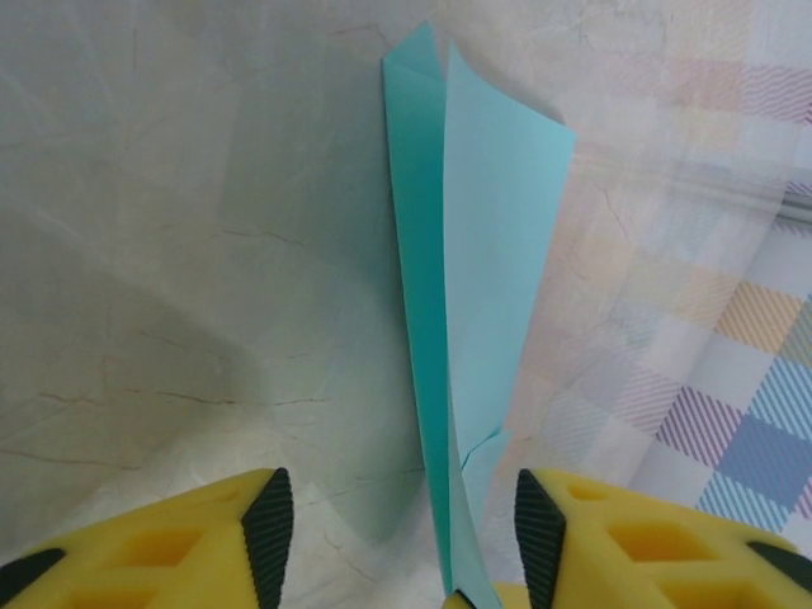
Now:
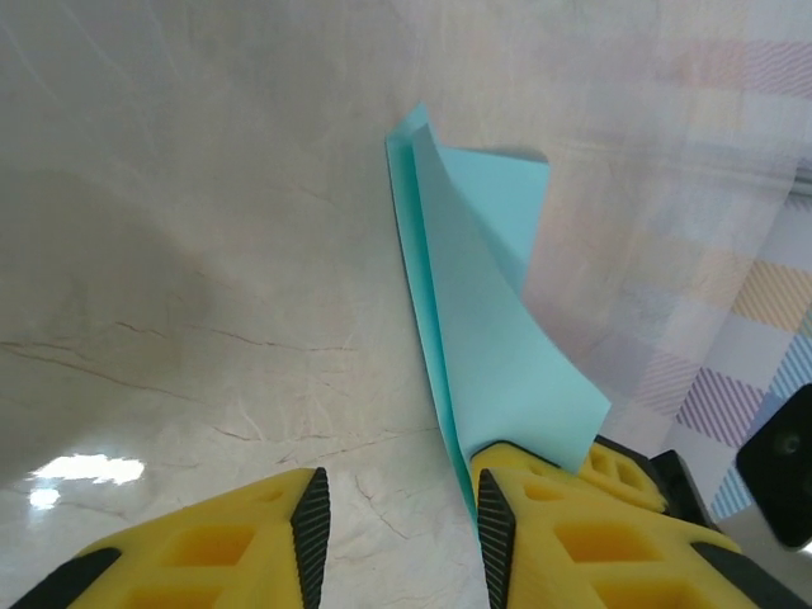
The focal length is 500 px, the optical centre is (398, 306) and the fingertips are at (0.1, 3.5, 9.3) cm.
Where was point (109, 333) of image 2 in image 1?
[30, 406]
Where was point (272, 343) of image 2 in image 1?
[231, 401]
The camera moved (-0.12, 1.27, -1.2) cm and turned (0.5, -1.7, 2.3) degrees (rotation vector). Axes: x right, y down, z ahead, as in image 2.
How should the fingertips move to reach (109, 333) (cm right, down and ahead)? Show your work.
Same point in image 1: (30, 406)
Lens distortion: small
Corrected for the turn = (30, 406) rotated by (-0.5, 1.7, -2.3) degrees = (56, 423)
Parallax in y = 423 - 333 = 90 px
Pixels from centre = 423 - 306 = 117 px
Depth = (focal length × move down - pixels from centre × move ahead) / parallax = (500 × 1.27 - 117 × (-1.2)) / 90 = (635 - (-140.4)) / 90 = 775.4 / 90 = 8.6 cm
Right of the camera = (x - centre x) × depth / focal length = (109 - 398) × 8.6 / 500 = -5.0 cm
Down from the camera = (y - centre y) × depth / focal length = (333 - 306) × 8.6 / 500 = 0.5 cm
From the fingertips = (right, down, depth) - fingertips = (-5.0, 0.5, 8.6) - (0.1, 3.5, 9.3) = (-5.1, -3.0, -0.7) cm
Between the fingers? no
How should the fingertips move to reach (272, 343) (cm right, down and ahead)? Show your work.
Same point in image 1: (231, 401)
Lens distortion: small
Corrected for the turn = (231, 401) rotated by (-0.5, 1.7, -2.3) degrees = (251, 411)
Parallax in y = 411 - 343 = 68 px
Pixels from centre = 411 - 306 = 105 px
Depth = (focal length × move down - pixels from centre × move ahead) / parallax = (500 × 1.27 - 105 × (-1.2)) / 68 = (635 - (-126)) / 68 = 761 / 68 = 11.2 cm
Right of the camera = (x - centre x) × depth / focal length = (272 - 398) × 11.2 / 500 = -2.8 cm
Down from the camera = (y - centre y) × depth / focal length = (343 - 306) × 11.2 / 500 = 0.8 cm
From the fingertips = (right, down, depth) - fingertips = (-2.8, 0.8, 11.2) - (0.1, 3.5, 9.3) = (-2.9, -2.7, 1.9) cm
Between the fingers? no
